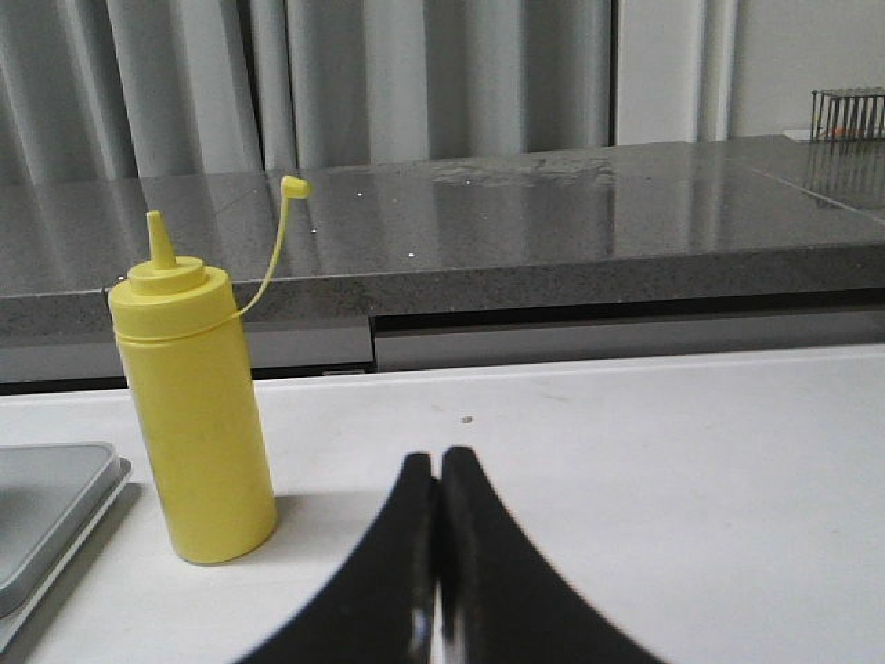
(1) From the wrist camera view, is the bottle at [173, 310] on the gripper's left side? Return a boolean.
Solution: True
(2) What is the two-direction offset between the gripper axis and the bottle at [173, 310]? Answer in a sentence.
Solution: In gripper coordinates, pointing the fingers straight at the bottle at [173, 310] calls for a shift of 13.6 cm left and 4.6 cm down.
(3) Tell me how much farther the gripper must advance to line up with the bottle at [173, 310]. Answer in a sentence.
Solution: The along-axis distance from the fingertips to the bottle at [173, 310] works out to 22.0 cm.
